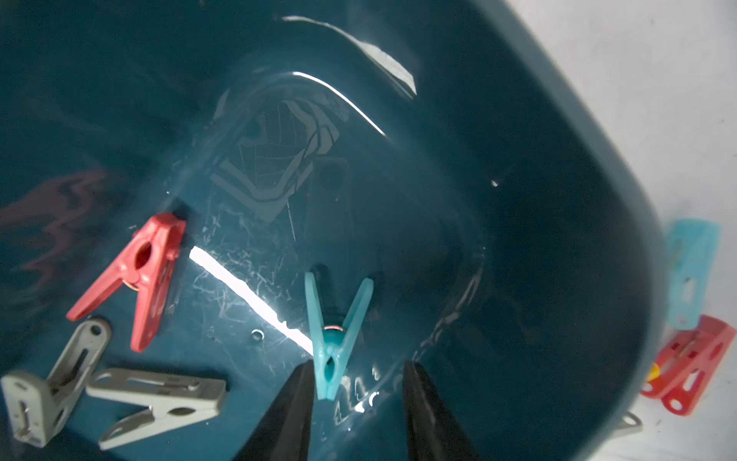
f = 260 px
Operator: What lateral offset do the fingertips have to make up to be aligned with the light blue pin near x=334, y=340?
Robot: 1.3 cm to the left
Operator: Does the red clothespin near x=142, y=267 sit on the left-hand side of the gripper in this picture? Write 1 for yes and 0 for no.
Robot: 1
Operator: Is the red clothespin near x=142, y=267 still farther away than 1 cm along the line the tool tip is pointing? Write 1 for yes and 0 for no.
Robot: 1
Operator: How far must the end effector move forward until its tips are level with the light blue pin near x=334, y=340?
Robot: 2.2 cm
